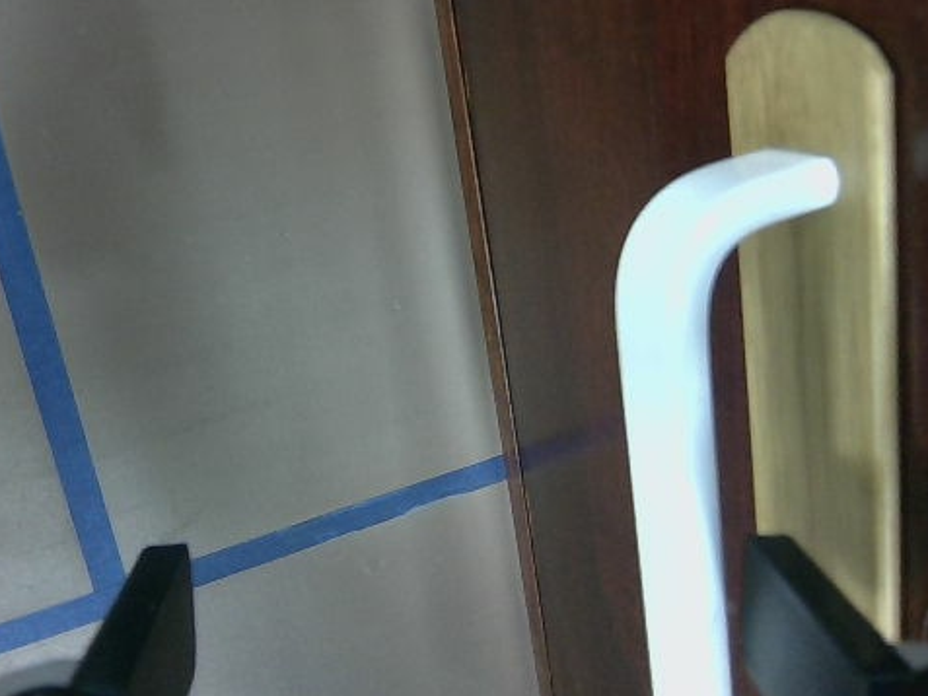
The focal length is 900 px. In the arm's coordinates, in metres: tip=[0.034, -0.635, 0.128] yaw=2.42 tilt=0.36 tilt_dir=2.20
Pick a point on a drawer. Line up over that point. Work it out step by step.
Drawer: pixel (602, 0)
Spot straight below the gripper: (287, 349)
Offset right in the image ≈ 0.047 m
Offset up in the image ≈ 0.099 m
Image right, in the arm's axes = (cos(yaw), sin(yaw)) = (cos(2.42), sin(2.42)) = (-0.751, 0.661)
Image up, in the arm's axes = (-sin(yaw), cos(yaw)) = (-0.661, -0.751)
Move = offset right × image right + offset up × image up = 0.047 × (-0.751, 0.661) + 0.099 × (-0.661, -0.751) = (-0.101, -0.043) m
New position = tip + move = (0.034, -0.635) + (-0.101, -0.043) = (-0.067, -0.678) m
Distance to move = √((-0.101)² + (-0.043)²) = 0.110 m
Lined up already (within 0.02 m)? 0.110 ≥ 0.02, so no
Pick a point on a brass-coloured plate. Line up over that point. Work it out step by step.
Brass-coloured plate: pixel (814, 348)
Spot straight below the gripper: (287, 349)
Offset right in the image ≈ 0.049 m
Offset up in the image ≈ 0.042 m
Image right, in the arm's axes = (cos(yaw), sin(yaw)) = (cos(2.42), sin(2.42)) = (-0.751, 0.661)
Image up, in the arm's axes = (-sin(yaw), cos(yaw)) = (-0.661, -0.751)
Move = offset right × image right + offset up × image up = 0.049 × (-0.751, 0.661) + 0.042 × (-0.661, -0.751) = (-0.065, 0.001) m
New position = tip + move = (0.034, -0.635) + (-0.065, 0.001) = (-0.031, -0.634) m
Distance to move = √((-0.065)² + 0.001²) = 0.065 m
Lined up already (within 0.02 m)? 0.065 ≥ 0.02, so no
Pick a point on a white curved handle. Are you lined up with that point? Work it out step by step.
White curved handle: pixel (679, 426)
Spot straight below the gripper: (287, 349)
Offset right in the image ≈ 0.022 m
Offset up in the image ≈ 0.034 m, after correcting for the viewing angle (in raw pixels, the point is below the landing spot)
Image right, in the arm's axes = (cos(yaw), sin(yaw)) = (cos(2.42), sin(2.42)) = (-0.751, 0.661)
Image up, in the arm's axes = (-sin(yaw), cos(yaw)) = (-0.661, -0.751)
Move = offset right × image right + offset up × image up = 0.022 × (-0.751, 0.661) + 0.034 × (-0.661, -0.751) = (-0.039, -0.011) m
New position = tip + move = (0.034, -0.635) + (-0.039, -0.011) = (-0.005, -0.646) m
Distance to move = √((-0.039)² + (-0.011)²) = 0.041 m
Lined up (within 0.02 m)? 0.041 ≥ 0.02, so no
